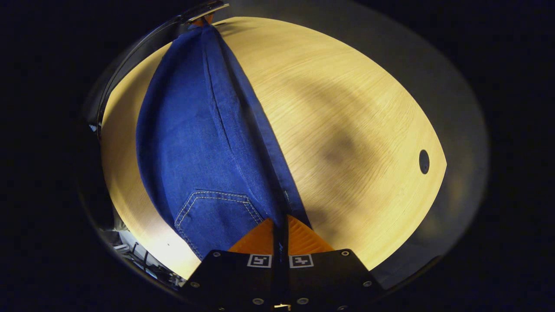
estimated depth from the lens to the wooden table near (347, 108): 16.1 cm.
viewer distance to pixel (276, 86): 16.7 cm.
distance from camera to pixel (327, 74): 16.4 cm.
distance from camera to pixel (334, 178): 16.0 cm.
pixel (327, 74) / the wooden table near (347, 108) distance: 7.1 cm.
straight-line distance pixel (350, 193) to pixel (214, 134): 19.5 cm.
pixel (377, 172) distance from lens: 15.6 cm.
